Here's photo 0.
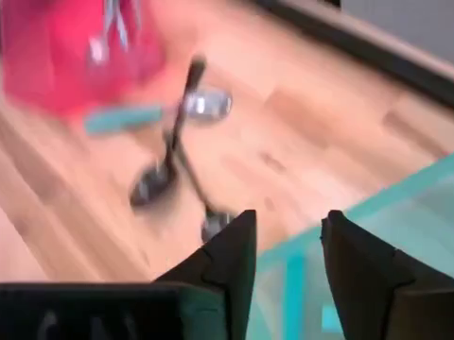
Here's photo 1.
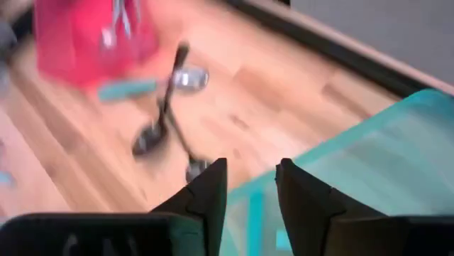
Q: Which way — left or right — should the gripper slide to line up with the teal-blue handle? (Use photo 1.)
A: Left
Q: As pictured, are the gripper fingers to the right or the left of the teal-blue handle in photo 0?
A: Right
